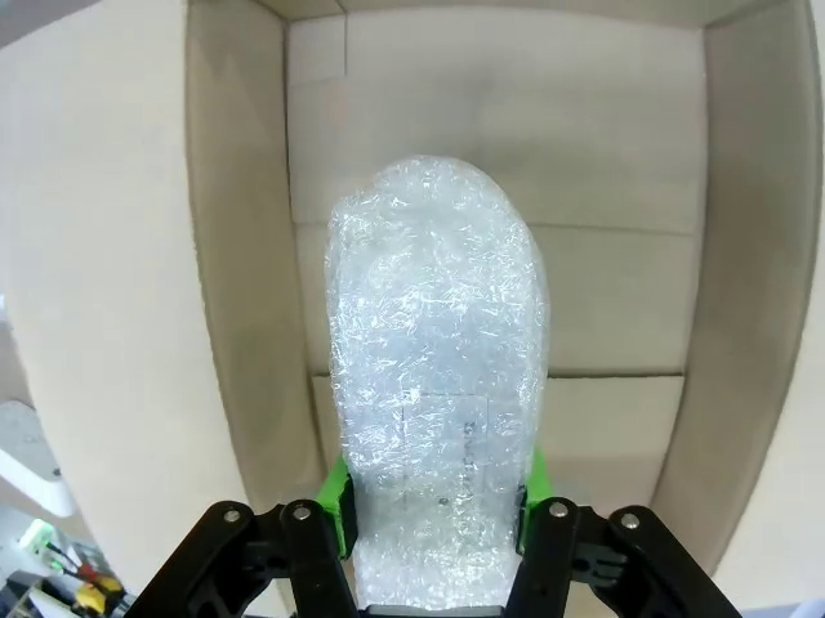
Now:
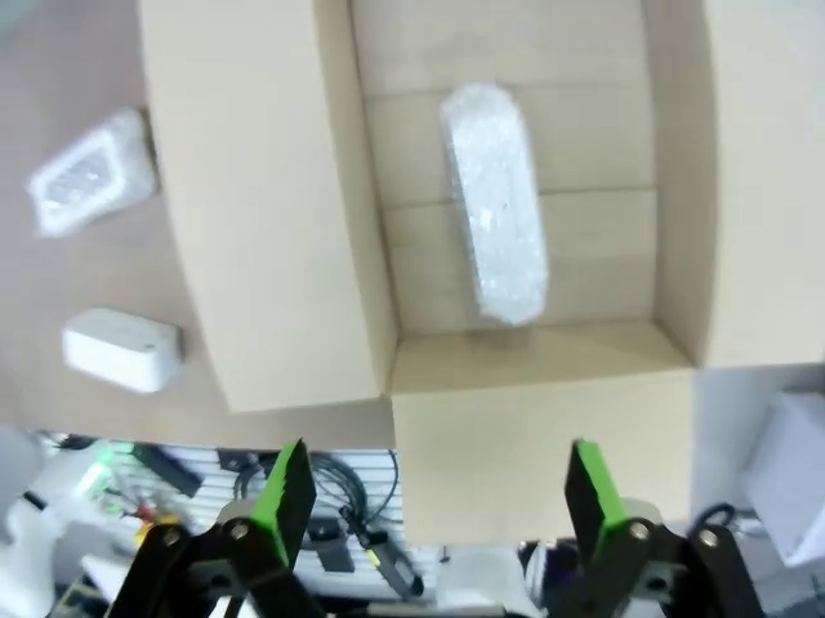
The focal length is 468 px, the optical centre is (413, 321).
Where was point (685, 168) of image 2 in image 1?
[734, 373]
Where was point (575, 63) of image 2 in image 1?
[605, 194]
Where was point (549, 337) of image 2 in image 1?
hidden
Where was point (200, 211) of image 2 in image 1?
[54, 400]
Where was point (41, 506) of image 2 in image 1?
out of view
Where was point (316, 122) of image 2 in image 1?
[181, 311]
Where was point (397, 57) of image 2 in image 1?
[343, 164]
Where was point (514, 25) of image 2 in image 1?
[523, 127]
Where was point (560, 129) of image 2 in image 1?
[569, 291]
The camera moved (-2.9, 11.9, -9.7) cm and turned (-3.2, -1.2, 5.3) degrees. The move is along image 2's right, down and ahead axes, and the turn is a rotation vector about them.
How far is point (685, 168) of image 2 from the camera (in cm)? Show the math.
Match in image 1: (734, 373)
Lens distortion: too large to triangulate
Estimated depth ≈ 30.5 cm
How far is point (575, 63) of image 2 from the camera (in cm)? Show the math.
Match in image 1: (605, 194)
Lens distortion: too large to triangulate
Estimated depth ≈ 32.8 cm
